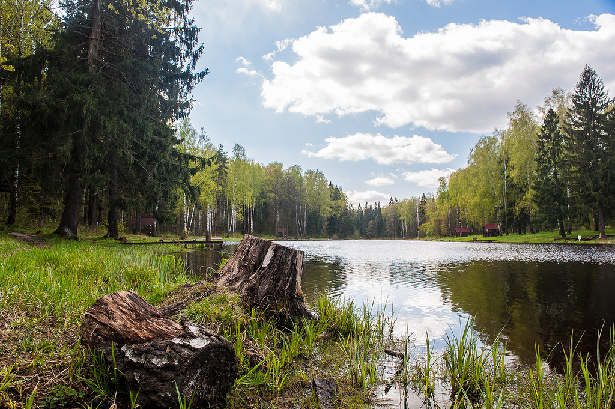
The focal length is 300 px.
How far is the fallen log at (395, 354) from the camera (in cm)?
383.6
